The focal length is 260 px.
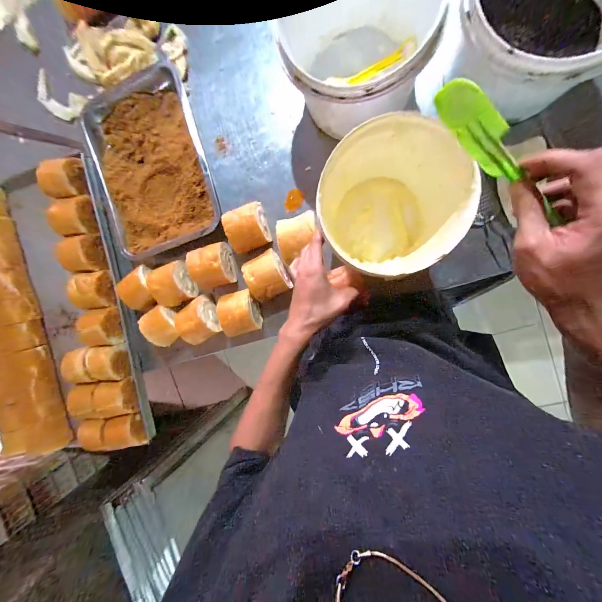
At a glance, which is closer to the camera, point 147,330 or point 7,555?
point 147,330

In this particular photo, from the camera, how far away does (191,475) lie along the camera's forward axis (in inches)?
41.87

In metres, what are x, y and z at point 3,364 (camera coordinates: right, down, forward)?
(-0.755, 0.162, 0.661)

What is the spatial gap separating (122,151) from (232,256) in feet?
1.114

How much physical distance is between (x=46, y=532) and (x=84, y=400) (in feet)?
3.609

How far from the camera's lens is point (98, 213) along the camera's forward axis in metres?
0.616

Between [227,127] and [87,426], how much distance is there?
0.781 meters

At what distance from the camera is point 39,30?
585mm

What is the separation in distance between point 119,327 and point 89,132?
43.8 cm

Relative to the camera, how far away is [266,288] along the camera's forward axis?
52.0cm

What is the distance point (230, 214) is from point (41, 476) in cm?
150.0

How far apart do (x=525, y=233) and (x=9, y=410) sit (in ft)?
3.588

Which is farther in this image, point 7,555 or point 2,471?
point 2,471

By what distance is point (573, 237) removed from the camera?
19.9 centimetres

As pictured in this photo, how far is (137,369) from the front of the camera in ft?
2.190

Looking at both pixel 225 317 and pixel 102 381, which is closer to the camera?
pixel 225 317

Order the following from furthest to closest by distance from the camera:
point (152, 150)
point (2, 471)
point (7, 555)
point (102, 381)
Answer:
1. point (2, 471)
2. point (7, 555)
3. point (102, 381)
4. point (152, 150)

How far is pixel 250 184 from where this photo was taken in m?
0.560

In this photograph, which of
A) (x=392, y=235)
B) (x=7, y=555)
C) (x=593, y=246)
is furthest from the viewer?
(x=7, y=555)

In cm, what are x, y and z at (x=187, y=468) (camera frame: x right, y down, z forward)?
(-46.3, 68.1, 105.9)

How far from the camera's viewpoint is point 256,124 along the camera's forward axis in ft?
1.782

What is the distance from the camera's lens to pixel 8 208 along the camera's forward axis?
2.279ft

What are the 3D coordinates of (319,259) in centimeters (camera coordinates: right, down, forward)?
(2.6, -5.7, 35.9)
